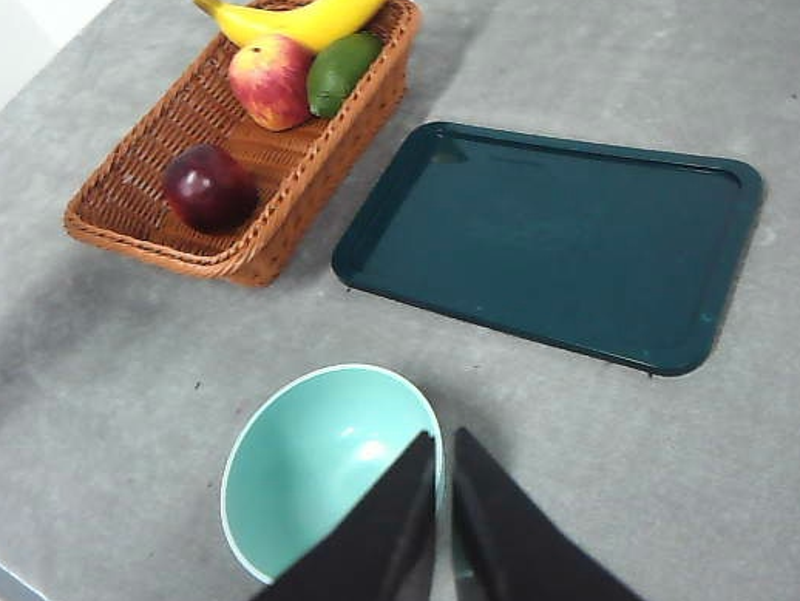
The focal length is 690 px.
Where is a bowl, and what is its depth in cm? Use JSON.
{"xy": [329, 433], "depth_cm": 42.2}
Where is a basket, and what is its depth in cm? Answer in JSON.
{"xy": [121, 213], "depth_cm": 56.5}
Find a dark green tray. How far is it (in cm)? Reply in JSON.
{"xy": [598, 249], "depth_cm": 45.1}
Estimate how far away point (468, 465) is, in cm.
10.4
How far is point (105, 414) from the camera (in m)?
0.491
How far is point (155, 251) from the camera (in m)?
0.485
